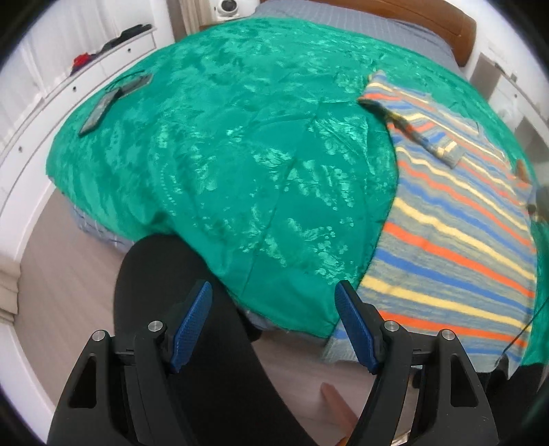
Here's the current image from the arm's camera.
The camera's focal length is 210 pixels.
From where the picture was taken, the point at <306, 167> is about 21 cm away.
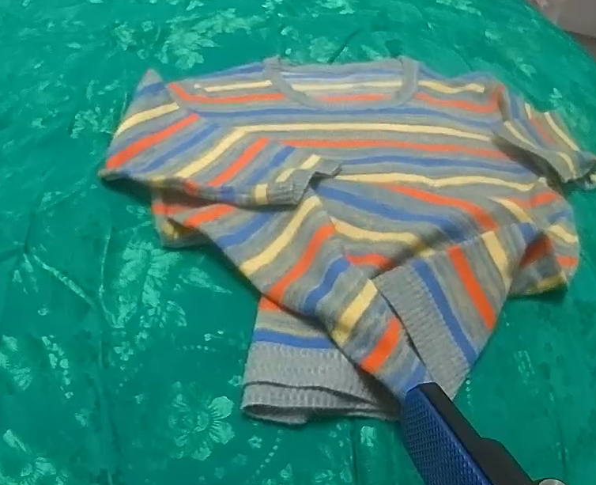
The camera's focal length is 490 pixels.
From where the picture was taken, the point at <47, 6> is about 70 cm away.
